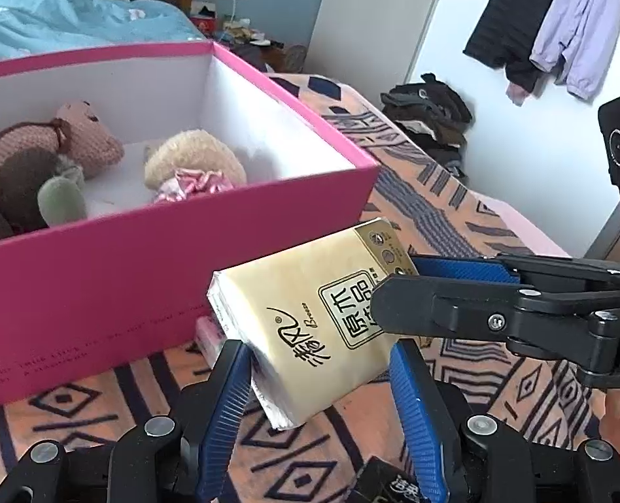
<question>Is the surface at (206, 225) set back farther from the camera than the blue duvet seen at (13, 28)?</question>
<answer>No</answer>
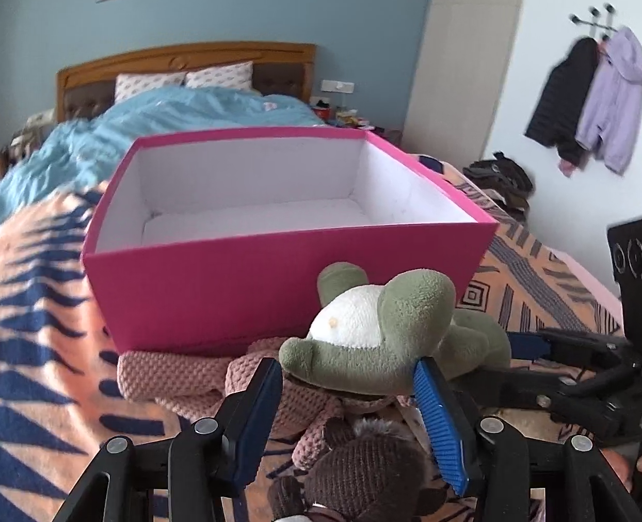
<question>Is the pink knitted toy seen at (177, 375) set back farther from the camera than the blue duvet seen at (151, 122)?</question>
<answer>No</answer>
